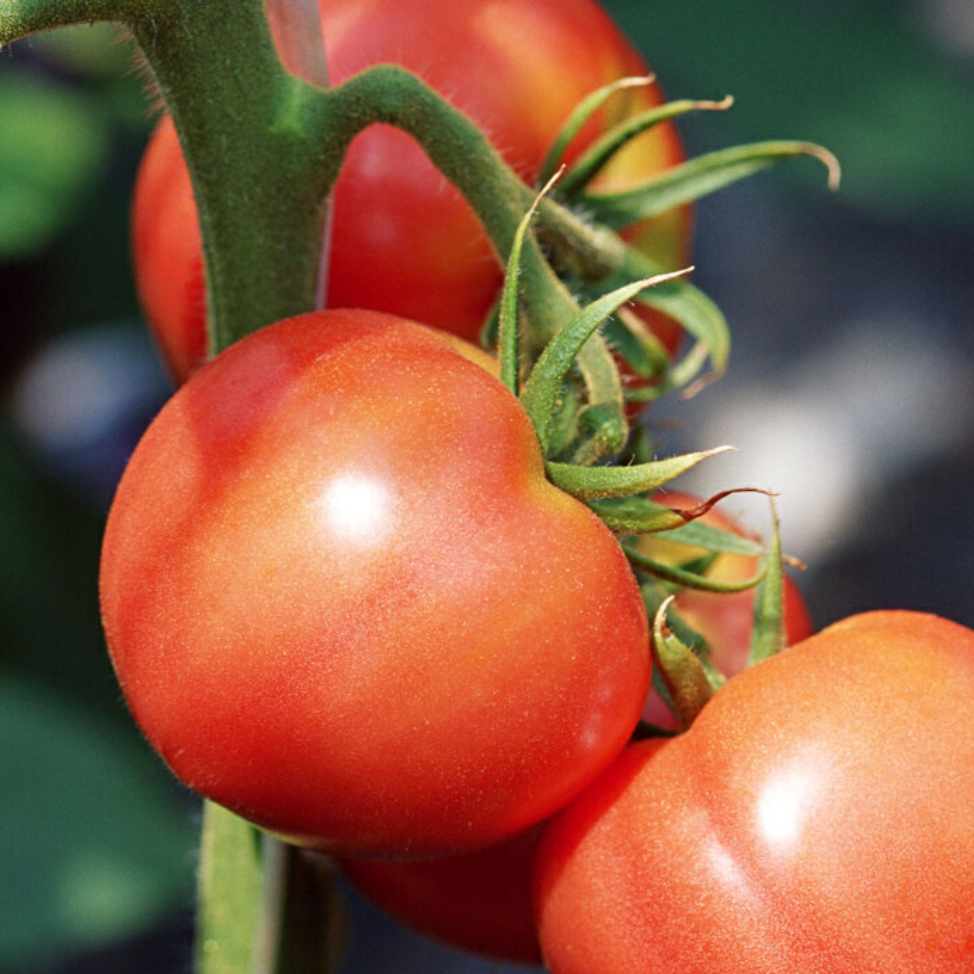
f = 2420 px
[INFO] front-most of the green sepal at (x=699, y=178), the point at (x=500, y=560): the point at (x=500, y=560)
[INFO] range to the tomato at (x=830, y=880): 27.1 centimetres
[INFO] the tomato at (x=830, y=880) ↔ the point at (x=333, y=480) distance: 7.1 centimetres
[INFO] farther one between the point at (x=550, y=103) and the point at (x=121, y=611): the point at (x=550, y=103)
